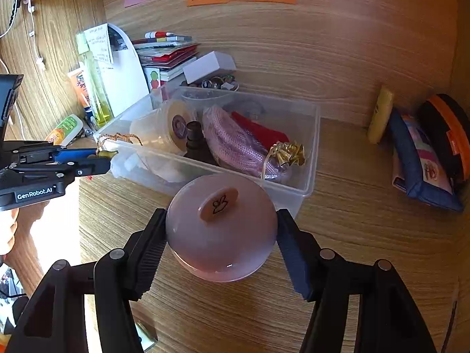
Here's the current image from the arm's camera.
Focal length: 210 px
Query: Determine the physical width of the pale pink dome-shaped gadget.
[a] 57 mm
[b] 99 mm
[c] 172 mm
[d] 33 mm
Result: a
